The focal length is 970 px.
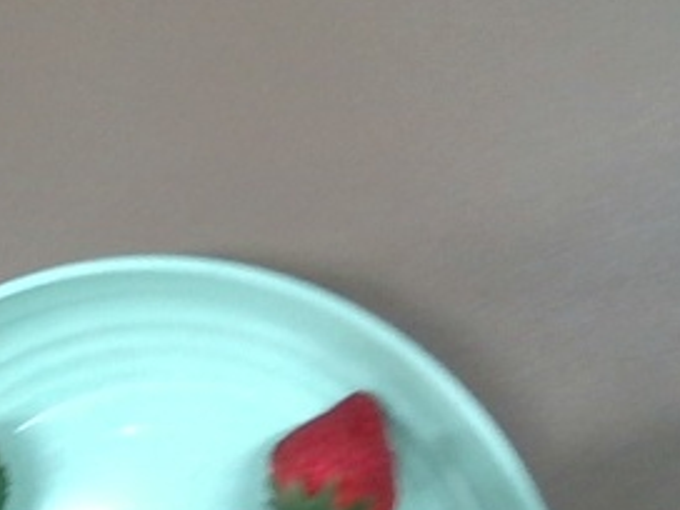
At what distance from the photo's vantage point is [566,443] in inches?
9.86

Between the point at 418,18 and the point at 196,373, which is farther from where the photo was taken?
the point at 418,18

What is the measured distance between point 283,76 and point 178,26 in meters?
0.032

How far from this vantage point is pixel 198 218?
0.256 m

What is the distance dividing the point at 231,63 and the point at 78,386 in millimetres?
95

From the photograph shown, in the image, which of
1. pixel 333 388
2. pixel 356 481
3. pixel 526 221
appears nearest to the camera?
pixel 356 481

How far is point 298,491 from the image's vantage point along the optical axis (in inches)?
8.55

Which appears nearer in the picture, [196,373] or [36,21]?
[196,373]

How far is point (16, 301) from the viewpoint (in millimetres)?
227

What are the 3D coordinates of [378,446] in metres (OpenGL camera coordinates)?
(0.009, -0.044, -0.223)

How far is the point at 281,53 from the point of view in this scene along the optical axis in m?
0.265

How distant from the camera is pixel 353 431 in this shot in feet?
0.736

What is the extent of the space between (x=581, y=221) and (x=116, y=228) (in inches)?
4.84

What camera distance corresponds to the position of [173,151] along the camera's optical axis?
25.9cm

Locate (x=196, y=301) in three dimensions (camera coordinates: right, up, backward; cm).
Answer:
(-3.5, -1.1, -23.4)

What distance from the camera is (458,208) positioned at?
0.259 metres

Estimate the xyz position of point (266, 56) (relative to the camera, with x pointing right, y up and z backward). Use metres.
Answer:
(-0.020, 0.053, -0.264)

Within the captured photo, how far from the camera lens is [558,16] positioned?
27.0 cm

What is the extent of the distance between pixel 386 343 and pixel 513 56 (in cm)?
9.2

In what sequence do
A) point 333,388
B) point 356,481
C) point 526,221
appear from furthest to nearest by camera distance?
1. point 526,221
2. point 333,388
3. point 356,481

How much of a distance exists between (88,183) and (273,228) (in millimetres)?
51

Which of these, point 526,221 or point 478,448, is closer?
point 478,448

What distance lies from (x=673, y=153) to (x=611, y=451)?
8.1cm
